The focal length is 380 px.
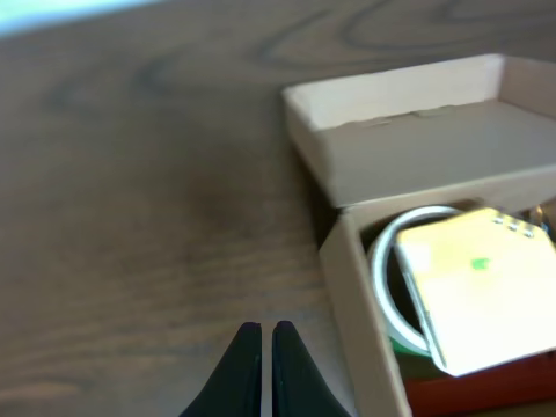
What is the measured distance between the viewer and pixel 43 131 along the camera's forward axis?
1.046 feet

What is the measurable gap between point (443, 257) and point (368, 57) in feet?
0.78

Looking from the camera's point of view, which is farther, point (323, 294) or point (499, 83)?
point (499, 83)

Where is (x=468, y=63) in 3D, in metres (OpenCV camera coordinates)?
(0.163, -0.125, 0.326)

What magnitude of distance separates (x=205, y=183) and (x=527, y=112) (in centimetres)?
26.5

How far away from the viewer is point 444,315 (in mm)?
199

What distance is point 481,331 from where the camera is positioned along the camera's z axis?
0.638 feet

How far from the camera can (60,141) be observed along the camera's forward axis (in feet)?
1.04

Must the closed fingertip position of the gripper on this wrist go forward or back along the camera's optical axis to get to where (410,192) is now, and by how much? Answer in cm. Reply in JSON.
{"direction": "forward", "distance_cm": 12.3}

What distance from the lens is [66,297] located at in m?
0.28

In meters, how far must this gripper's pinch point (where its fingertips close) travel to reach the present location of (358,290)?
0.12

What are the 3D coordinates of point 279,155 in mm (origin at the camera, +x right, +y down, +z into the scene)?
(1, -46, 327)

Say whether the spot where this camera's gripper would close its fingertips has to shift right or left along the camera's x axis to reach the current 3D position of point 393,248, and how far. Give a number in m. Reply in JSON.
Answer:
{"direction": "right", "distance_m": 0.071}

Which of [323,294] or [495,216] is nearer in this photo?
[495,216]

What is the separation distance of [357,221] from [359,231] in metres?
0.01

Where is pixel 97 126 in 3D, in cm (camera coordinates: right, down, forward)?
(-15.8, -7.2, 32.4)

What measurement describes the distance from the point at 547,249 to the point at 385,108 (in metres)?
0.17

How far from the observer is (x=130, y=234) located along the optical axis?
295 millimetres

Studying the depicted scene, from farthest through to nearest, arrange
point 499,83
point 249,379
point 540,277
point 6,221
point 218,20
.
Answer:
point 218,20, point 499,83, point 6,221, point 540,277, point 249,379

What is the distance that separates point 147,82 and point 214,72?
6.3 cm

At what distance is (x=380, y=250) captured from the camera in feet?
0.72

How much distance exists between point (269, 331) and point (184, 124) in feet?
0.62

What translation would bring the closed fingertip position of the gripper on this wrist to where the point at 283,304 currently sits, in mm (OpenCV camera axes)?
(8, 39, 191)

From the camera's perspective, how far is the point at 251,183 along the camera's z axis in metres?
0.32

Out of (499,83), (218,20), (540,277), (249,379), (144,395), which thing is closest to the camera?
(249,379)

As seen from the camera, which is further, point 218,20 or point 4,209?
point 218,20

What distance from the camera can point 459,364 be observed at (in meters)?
0.19
